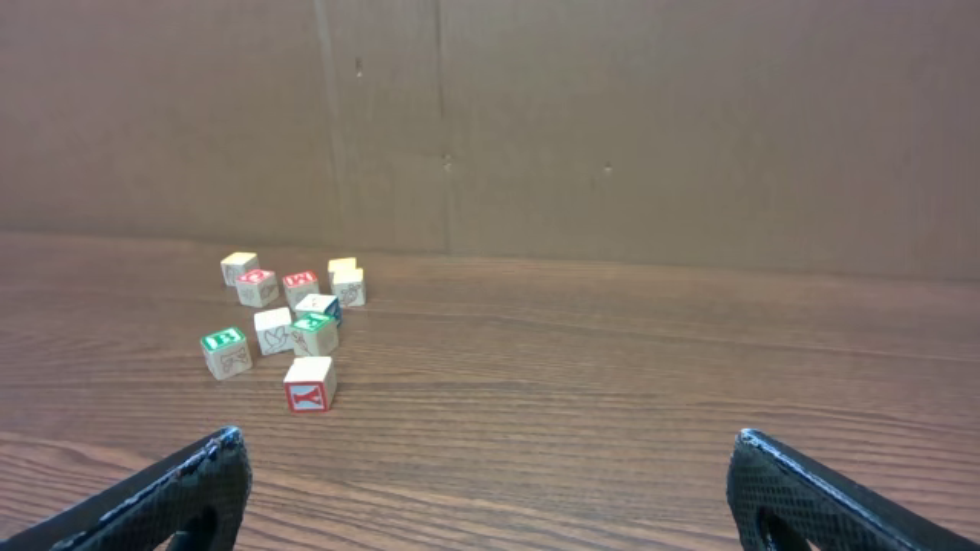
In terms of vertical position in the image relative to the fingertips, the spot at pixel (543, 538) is further down.
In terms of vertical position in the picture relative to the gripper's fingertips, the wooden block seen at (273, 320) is further up.
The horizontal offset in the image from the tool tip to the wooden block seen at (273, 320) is 19.5 cm to the left.
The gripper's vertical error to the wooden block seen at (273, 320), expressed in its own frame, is 15.4 cm down.
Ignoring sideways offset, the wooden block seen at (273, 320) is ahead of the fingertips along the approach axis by 31.7 cm.
